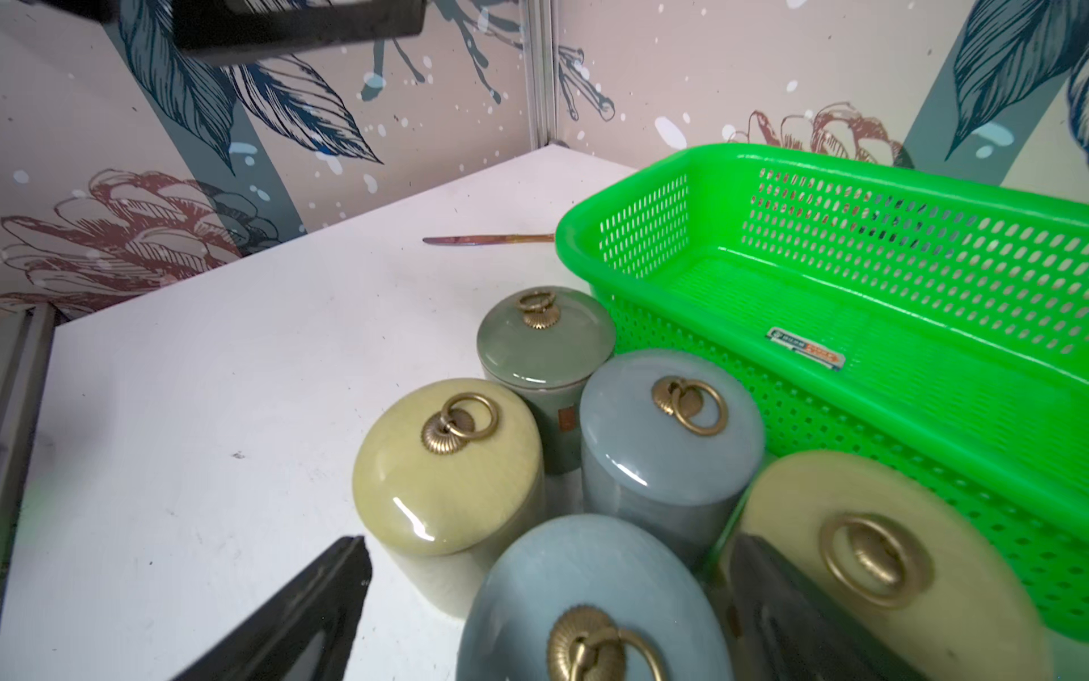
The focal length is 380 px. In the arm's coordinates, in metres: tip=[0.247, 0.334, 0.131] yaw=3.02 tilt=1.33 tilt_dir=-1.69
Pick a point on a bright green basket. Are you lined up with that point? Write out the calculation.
Bright green basket: at (924, 273)
Spot straight below the gripper: (550, 600)
Error right in the image ~ 0.303 m
Error up in the image ~ 0.228 m
Image right, in the arm's axes = (cos(yaw), sin(yaw)) = (cos(3.02), sin(3.02)) = (-0.993, 0.121)
Image up, in the arm's axes = (-sin(yaw), cos(yaw)) = (-0.121, -0.993)
Move = error right * image right + error up * image up = 0.303 * (-0.993, 0.121) + 0.228 * (-0.121, -0.993) = (-0.328, -0.190) m
New position = tip + move = (0.247, 0.334) + (-0.328, -0.190) = (-0.081, 0.144) m
Distance to move = sqrt((-0.328)**2 + (-0.190)**2) = 0.379 m
Lined up (within 0.02 m)? 0.379 >= 0.02, so no
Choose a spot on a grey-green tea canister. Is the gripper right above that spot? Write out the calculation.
Grey-green tea canister: at (546, 336)
Spot straight below the gripper: (550, 600)
Error right in the image ~ -0.002 m
Error up in the image ~ 0.114 m
Image right, in the arm's axes = (cos(yaw), sin(yaw)) = (cos(3.02), sin(3.02)) = (-0.993, 0.121)
Image up, in the arm's axes = (-sin(yaw), cos(yaw)) = (-0.121, -0.993)
Move = error right * image right + error up * image up = -0.002 * (-0.993, 0.121) + 0.114 * (-0.121, -0.993) = (-0.012, -0.113) m
New position = tip + move = (0.247, 0.334) + (-0.012, -0.113) = (0.235, 0.221) m
Distance to move = sqrt((-0.012)**2 + (-0.113)**2) = 0.114 m
Lined up (within 0.02 m)? 0.114 >= 0.02, so no
